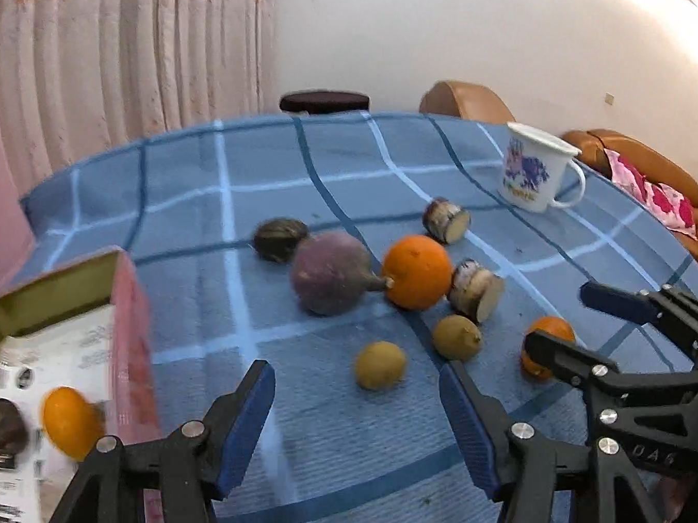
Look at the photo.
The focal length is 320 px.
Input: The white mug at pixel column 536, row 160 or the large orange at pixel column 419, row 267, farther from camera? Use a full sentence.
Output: Comparing the large orange at pixel column 419, row 267 and the white mug at pixel column 536, row 160, the more distant object is the white mug.
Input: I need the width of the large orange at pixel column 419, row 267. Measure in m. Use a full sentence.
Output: Edge to edge, the large orange at pixel column 419, row 267 spans 0.044m.
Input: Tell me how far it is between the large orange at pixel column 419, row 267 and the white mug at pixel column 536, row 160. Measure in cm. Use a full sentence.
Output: The real-world distance between the large orange at pixel column 419, row 267 and the white mug at pixel column 536, row 160 is approximately 25.2cm.
